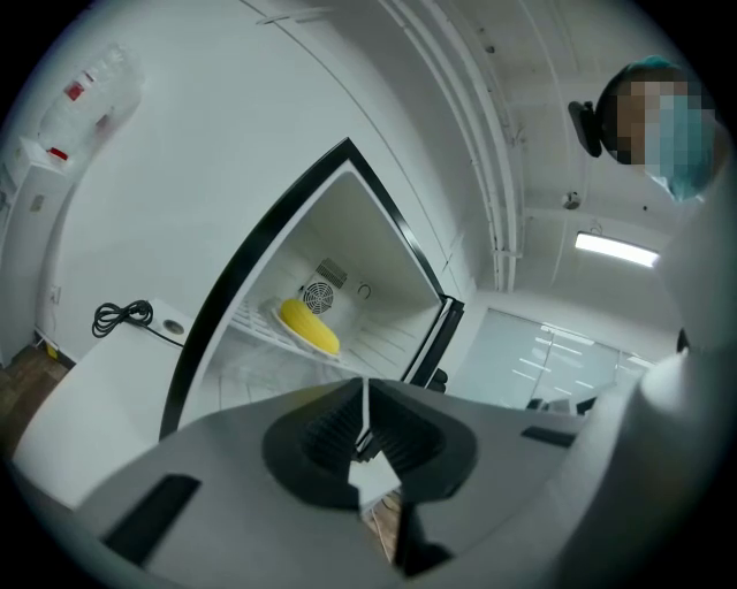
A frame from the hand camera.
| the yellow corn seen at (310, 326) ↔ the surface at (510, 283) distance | 2.97 metres |
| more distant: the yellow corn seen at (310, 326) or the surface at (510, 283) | the surface at (510, 283) |
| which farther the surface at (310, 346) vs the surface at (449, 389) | the surface at (449, 389) |
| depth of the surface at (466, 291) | 2.42 metres |
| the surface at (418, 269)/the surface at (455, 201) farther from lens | the surface at (455, 201) |
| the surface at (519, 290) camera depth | 2.29 metres |
